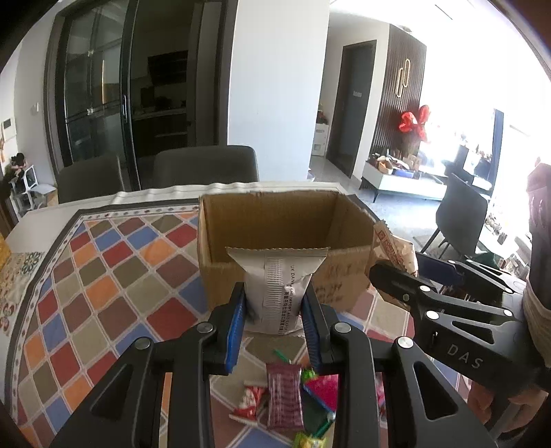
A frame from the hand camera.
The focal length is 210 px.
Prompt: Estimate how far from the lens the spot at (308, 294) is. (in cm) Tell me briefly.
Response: Somewhere near 10.1 centimeters.

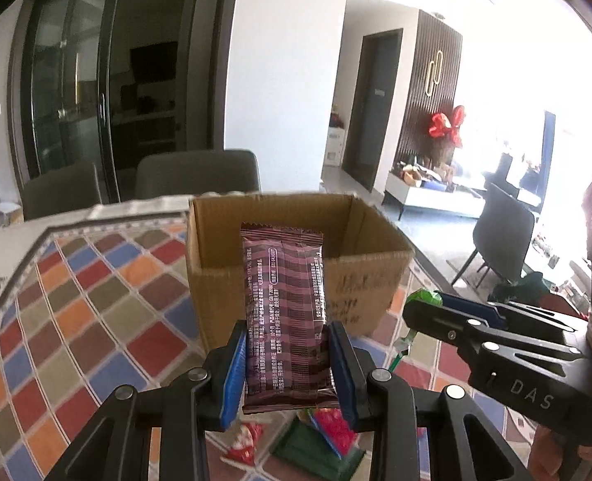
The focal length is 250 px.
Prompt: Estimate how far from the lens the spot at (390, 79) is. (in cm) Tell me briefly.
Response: Somewhere near 241.2 centimeters.

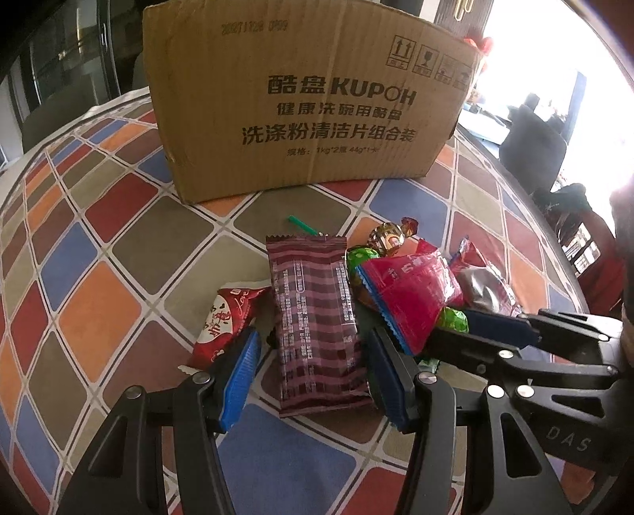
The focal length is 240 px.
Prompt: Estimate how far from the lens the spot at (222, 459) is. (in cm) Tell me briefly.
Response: Somewhere near 9.0 centimeters.

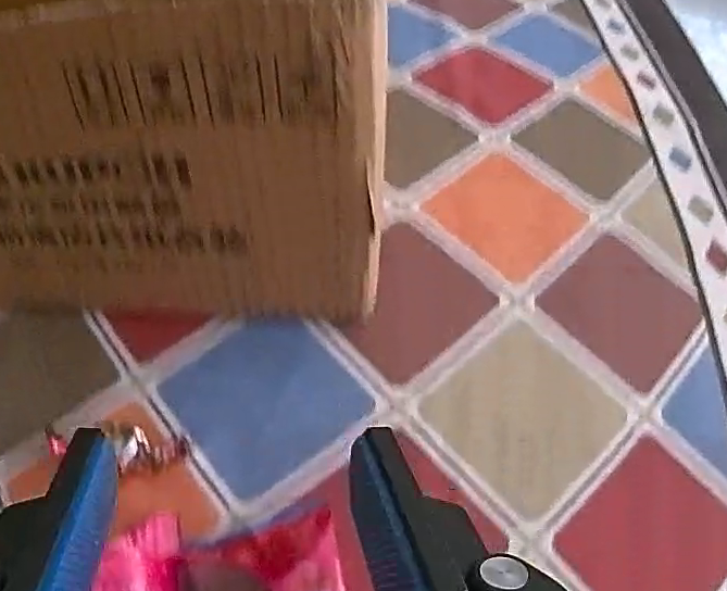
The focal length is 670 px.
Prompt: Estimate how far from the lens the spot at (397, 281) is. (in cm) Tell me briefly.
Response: Somewhere near 29.7 centimeters.

